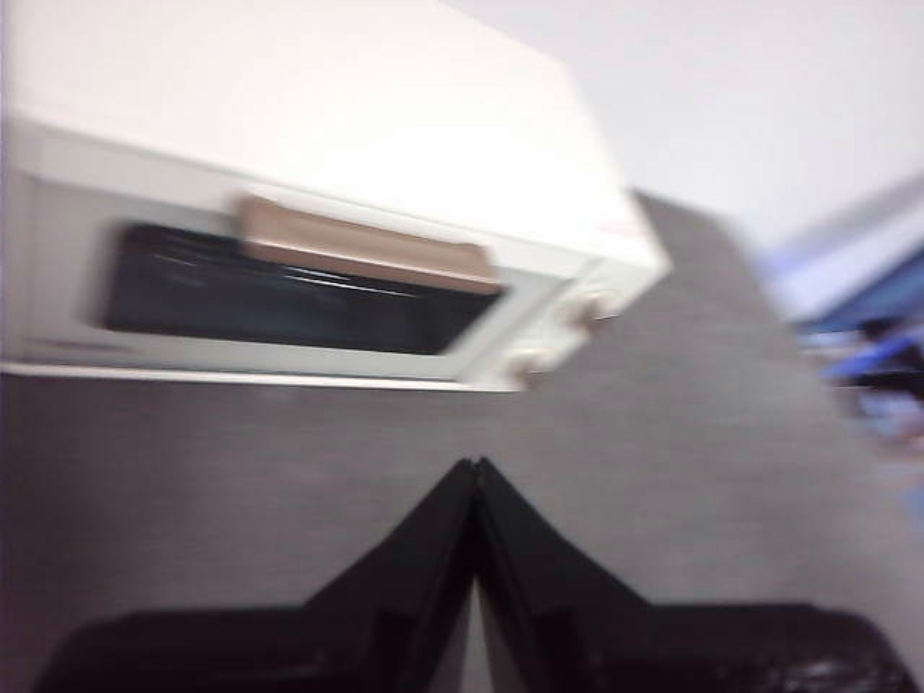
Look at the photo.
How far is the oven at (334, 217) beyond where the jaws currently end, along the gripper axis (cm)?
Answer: Something like 18.9 centimeters.
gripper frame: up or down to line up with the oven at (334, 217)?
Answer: Move up.
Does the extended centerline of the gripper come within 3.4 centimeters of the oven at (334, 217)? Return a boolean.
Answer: false
